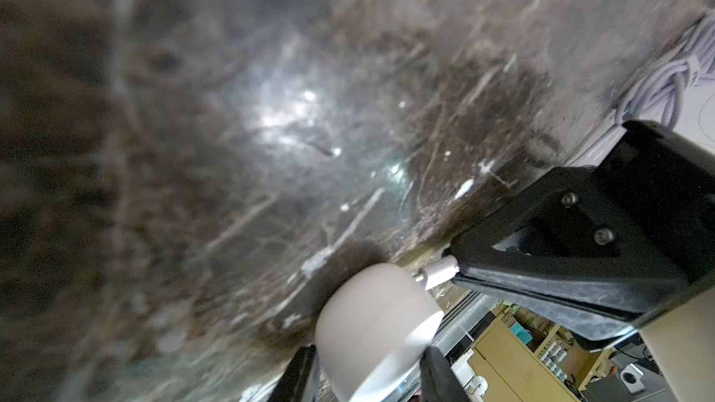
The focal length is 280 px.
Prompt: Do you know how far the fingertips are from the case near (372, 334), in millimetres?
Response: That's about 25 mm.

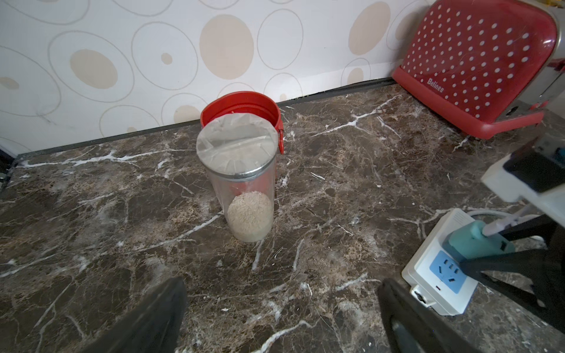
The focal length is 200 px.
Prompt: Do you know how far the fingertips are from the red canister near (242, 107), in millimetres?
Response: That's about 243 mm.

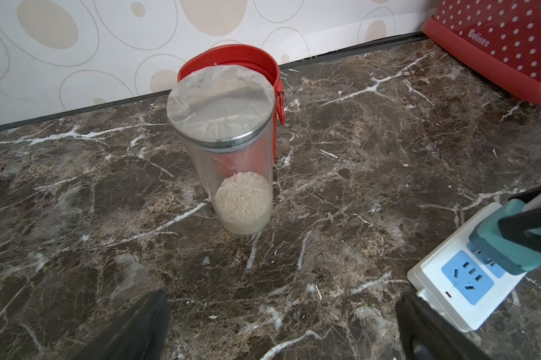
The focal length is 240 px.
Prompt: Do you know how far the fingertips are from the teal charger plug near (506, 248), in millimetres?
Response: That's about 207 mm.

